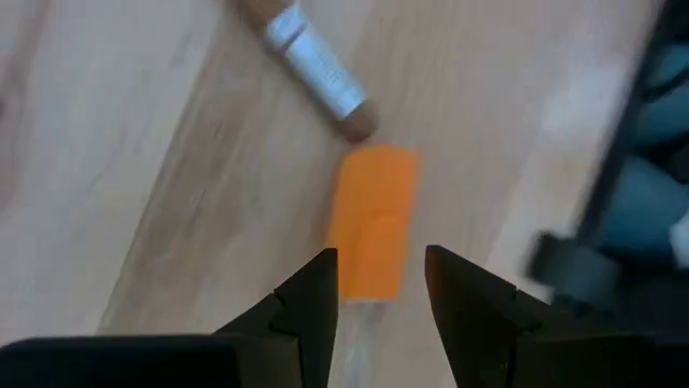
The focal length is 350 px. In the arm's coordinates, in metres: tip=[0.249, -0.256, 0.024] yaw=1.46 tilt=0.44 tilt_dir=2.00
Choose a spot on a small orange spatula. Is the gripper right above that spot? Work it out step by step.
Small orange spatula: at (370, 220)
Where the gripper would land: (356, 244)
Gap right in the picture: about 0.006 m
Gap up in the picture: about 0.009 m
Picture right, in the arm's axes = (cos(yaw), sin(yaw)) = (cos(1.46), sin(1.46)) = (0.111, 0.994)
Picture up, in the arm's axes = (-sin(yaw), cos(yaw)) = (-0.994, 0.111)
Move = gap right * picture right + gap up * picture up = 0.006 * (0.111, 0.994) + 0.009 * (-0.994, 0.111) = (-0.008, 0.007) m
Goal = tip + move = (0.249, -0.256) + (-0.008, 0.007) = (0.241, -0.249) m
Distance to move = sqrt((-0.008)^2 + 0.007^2) = 0.011 m
Lined up (within 0.02 m)? 0.011 < 0.02, so yes
